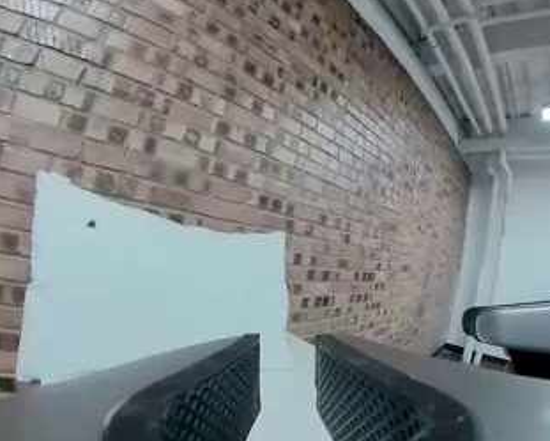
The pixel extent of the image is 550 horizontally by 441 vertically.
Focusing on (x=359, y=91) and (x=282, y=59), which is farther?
(x=359, y=91)

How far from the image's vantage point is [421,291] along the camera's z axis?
2.025 m

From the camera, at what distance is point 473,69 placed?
153.2 cm

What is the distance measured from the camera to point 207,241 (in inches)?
24.76

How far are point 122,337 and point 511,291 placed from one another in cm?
354.8

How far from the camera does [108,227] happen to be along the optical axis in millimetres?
470

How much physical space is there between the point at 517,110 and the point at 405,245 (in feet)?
8.141

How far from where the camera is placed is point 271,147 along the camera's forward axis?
90.8cm

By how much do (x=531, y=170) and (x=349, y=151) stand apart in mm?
2953

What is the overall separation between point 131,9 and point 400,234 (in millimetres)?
1744

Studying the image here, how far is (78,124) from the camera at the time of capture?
532 mm

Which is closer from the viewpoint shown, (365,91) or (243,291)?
(243,291)

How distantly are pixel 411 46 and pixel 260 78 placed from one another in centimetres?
153.3

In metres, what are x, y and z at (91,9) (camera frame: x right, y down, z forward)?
(-0.474, -0.531, 0.491)

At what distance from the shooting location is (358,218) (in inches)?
50.68

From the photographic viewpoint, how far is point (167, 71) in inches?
25.59

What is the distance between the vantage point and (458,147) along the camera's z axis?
2544 millimetres

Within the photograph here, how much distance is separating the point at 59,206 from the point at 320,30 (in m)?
1.177

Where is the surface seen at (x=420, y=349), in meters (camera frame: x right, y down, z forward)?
(1.363, 1.239, 2.207)

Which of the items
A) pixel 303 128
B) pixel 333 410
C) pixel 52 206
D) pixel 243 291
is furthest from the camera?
pixel 303 128

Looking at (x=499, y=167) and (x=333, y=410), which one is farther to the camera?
(x=499, y=167)

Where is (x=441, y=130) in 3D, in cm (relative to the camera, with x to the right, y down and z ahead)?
(151.8, -82.1, 211.9)

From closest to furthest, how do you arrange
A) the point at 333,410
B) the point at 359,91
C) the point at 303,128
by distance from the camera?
the point at 333,410, the point at 303,128, the point at 359,91
